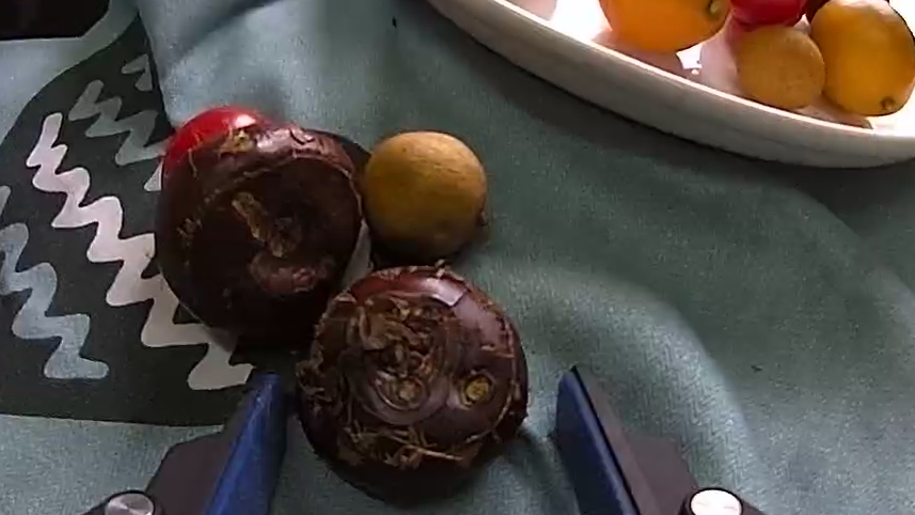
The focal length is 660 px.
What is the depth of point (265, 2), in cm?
19.6
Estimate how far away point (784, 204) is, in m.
0.148
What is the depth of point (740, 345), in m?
0.133
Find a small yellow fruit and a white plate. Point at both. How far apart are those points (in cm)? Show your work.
Small yellow fruit: at (425, 182), depth: about 12.9 cm
White plate: at (675, 90), depth: about 13.5 cm
Gap in the image plane: about 5.8 cm
Depth gap = 13.5 - 12.9 = 0.6 cm
Total distance = sqrt(gap in the image plane^2 + depth gap^2) = sqrt(5.8^2 + 0.6^2) = 5.8 cm
